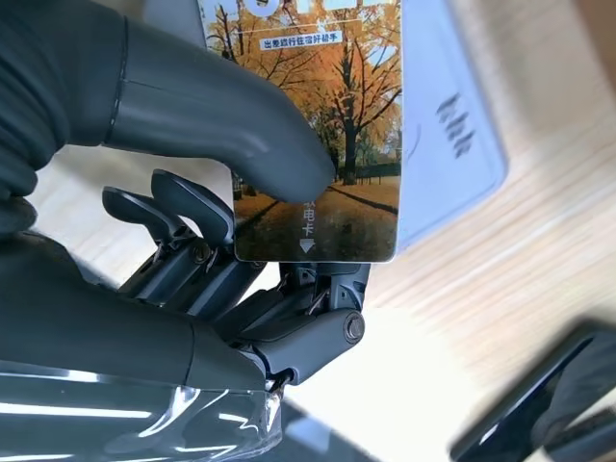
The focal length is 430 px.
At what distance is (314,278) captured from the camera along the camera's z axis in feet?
0.460

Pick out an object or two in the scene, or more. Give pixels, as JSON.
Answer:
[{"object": "card reader", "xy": [453, 115]}]

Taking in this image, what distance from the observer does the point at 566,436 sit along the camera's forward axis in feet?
1.352

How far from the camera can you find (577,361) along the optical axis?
35.0 centimetres

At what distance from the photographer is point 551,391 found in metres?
0.367
